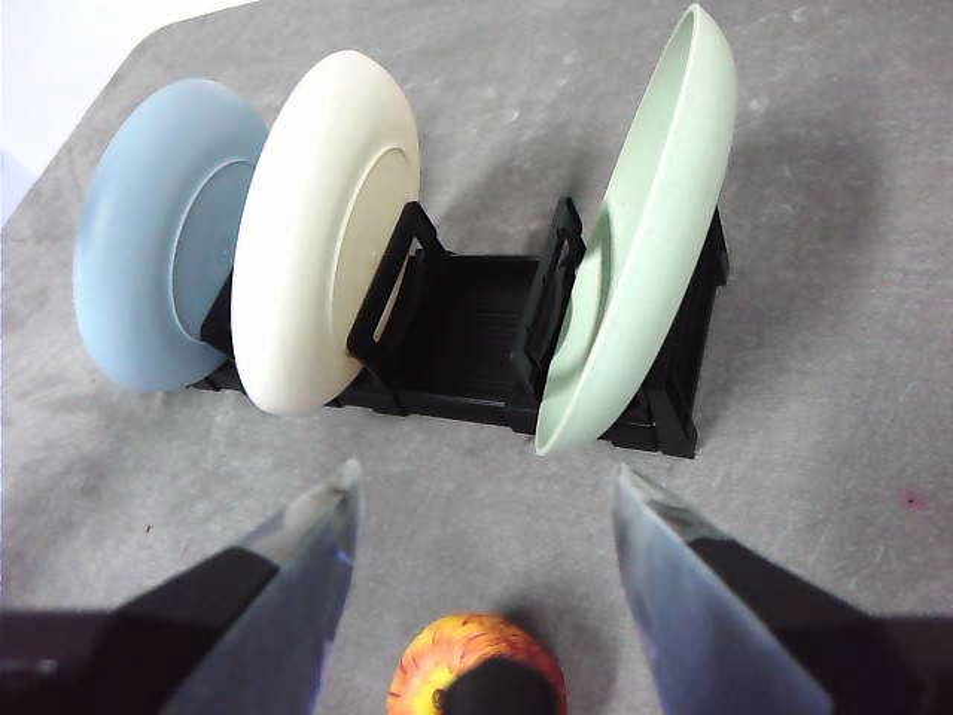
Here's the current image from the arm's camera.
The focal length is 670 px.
[request] Estimate the position of the apple with respect to the gripper's fingertips: three numbers x, y, z in millimetres, camera axes x right, y down, z forward.
[reply] [-12, 90, 138]
